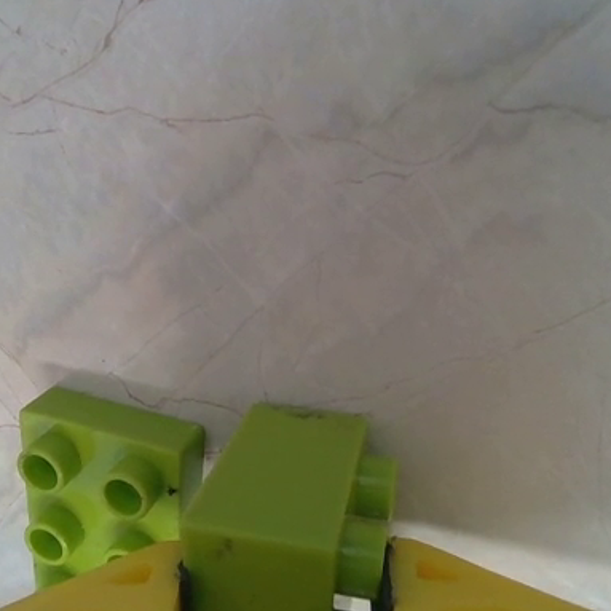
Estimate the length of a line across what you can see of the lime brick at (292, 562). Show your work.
True size ≈ 2.5 cm
Edge pixels: (185, 549), (381, 574)
Apparent size = √((381 - 185)² + (574 - 549)²) = 198 px
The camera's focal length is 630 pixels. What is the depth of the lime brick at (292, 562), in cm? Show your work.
Distance from the camera = focal length · true size / apparent size = 630 · 2.5 / 198 = 8.0 cm
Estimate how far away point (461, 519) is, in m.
0.102
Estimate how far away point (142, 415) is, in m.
0.111
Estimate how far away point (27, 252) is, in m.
0.108
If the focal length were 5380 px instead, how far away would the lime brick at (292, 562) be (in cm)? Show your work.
Distance from the camera = focal length · true size / apparent size = 5380 · 2.5 / 198 = 67.9 cm
